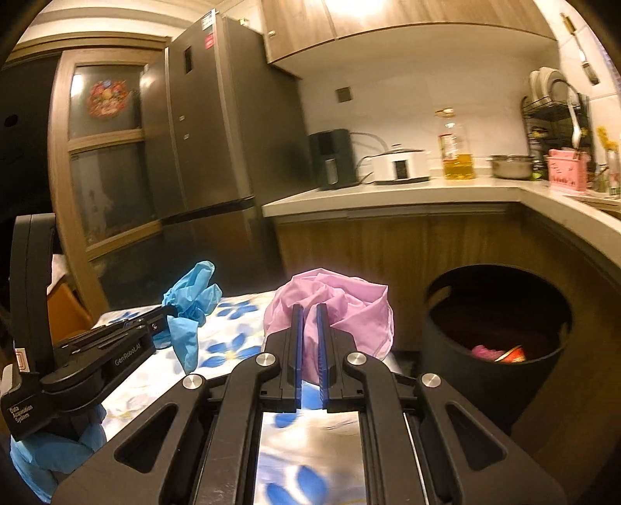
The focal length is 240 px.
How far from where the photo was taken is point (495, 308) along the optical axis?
0.306 meters

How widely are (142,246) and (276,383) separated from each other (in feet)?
4.767

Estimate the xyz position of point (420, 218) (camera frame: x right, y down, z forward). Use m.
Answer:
(0.369, -0.120, 0.731)

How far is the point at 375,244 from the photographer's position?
2.736ft

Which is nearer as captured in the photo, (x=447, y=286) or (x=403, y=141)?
(x=447, y=286)

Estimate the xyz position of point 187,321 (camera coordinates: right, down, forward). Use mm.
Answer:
(-100, 55, 174)

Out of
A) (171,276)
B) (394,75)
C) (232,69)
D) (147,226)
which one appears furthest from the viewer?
(171,276)

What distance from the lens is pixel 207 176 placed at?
890 millimetres

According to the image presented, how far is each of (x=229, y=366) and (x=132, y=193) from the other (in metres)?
1.343

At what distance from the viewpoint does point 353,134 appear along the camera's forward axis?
1.207 m

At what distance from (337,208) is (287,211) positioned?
20.7 cm

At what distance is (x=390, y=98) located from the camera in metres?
1.049

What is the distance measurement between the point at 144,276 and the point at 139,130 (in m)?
0.894

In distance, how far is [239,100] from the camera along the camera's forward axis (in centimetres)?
79.5

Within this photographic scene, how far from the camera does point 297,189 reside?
120.8cm

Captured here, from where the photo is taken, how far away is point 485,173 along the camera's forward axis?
94.0 centimetres

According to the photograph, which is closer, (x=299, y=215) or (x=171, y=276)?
(x=299, y=215)

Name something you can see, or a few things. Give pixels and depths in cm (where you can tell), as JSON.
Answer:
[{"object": "black trash bin", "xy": [496, 329], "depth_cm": 30.5}, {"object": "pink plastic bag", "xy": [330, 307]}]
